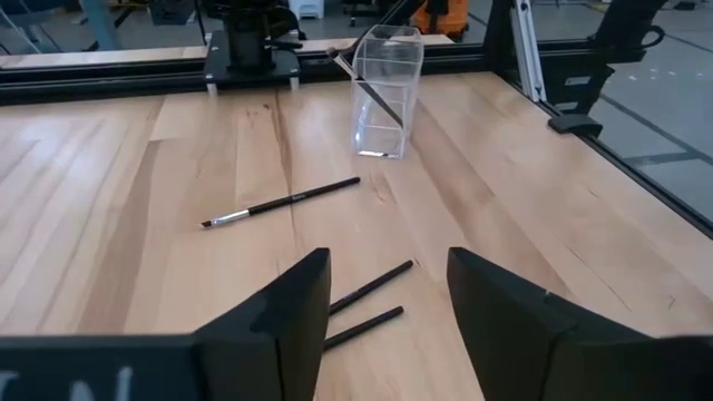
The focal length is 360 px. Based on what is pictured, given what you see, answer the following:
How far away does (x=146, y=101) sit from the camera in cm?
45.0

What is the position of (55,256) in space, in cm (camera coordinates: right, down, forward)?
(-22.3, 3.9, 26.1)

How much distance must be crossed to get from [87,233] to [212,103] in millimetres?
230

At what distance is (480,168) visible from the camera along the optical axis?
0.363 m

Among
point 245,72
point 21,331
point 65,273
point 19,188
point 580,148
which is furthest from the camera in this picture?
point 245,72

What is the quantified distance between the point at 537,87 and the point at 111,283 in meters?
0.527

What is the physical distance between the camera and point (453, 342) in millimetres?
222

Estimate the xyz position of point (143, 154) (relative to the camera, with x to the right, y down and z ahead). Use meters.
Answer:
(-0.219, -0.050, 0.363)

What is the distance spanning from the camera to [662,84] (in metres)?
2.716

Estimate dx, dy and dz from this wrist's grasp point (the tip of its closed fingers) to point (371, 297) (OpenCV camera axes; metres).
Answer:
(-0.002, 0.045, 0.135)

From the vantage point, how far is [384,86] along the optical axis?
367 millimetres

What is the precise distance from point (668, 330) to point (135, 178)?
0.435m

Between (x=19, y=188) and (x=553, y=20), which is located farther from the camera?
(x=553, y=20)

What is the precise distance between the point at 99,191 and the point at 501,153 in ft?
1.287

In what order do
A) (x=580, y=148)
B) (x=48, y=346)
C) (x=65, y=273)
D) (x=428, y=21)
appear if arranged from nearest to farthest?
(x=48, y=346), (x=65, y=273), (x=580, y=148), (x=428, y=21)

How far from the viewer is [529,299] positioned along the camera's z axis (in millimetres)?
71

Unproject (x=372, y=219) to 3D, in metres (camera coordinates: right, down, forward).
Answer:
(0.011, 0.014, 0.301)

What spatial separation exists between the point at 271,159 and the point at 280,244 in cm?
11.6

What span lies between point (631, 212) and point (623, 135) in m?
2.252

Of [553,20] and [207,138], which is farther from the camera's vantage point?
[553,20]

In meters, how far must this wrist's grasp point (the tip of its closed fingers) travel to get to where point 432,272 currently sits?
0.162

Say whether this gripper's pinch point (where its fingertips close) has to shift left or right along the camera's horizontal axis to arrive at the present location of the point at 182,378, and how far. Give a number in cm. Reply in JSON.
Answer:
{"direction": "left", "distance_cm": 2.8}

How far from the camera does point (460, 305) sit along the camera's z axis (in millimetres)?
94

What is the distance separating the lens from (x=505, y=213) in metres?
0.313

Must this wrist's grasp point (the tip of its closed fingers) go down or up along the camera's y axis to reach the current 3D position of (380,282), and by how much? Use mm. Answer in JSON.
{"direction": "down", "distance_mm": 36}

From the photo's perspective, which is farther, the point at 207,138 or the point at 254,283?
the point at 207,138

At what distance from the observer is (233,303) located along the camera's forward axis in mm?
237
